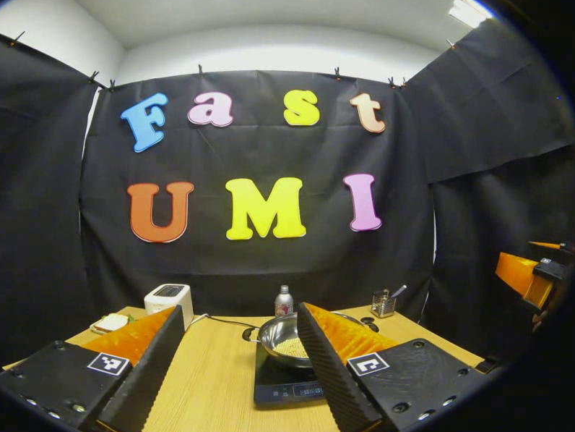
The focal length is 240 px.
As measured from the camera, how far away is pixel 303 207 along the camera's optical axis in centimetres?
101.4

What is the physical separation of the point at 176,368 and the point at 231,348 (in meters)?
0.180

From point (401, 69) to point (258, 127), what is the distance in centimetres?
122.4

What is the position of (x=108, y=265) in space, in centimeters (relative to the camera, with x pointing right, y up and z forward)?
(-78.5, -26.3, 78.5)

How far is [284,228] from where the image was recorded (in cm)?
99.6

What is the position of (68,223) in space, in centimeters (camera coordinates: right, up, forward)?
(-91.2, -4.8, 64.6)

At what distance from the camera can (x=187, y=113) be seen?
0.941 meters

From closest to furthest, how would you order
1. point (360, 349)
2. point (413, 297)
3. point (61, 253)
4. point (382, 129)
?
point (360, 349)
point (61, 253)
point (413, 297)
point (382, 129)

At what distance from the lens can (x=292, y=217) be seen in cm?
100.3

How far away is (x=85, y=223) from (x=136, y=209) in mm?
281

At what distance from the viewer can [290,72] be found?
3.514 feet

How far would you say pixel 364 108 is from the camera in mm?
1097

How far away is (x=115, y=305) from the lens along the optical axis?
76.4 cm

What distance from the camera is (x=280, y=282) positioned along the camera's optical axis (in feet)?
3.143

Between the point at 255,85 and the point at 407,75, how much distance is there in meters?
1.095

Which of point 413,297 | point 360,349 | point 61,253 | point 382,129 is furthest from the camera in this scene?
point 382,129

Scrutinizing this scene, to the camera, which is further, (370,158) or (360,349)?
(370,158)

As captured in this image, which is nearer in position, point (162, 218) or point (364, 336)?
point (364, 336)

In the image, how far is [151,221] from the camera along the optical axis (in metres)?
0.872

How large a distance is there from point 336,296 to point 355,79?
1.349 meters

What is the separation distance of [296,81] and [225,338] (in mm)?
1366

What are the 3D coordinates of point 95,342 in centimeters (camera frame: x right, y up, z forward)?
(-8.1, -6.7, 6.1)
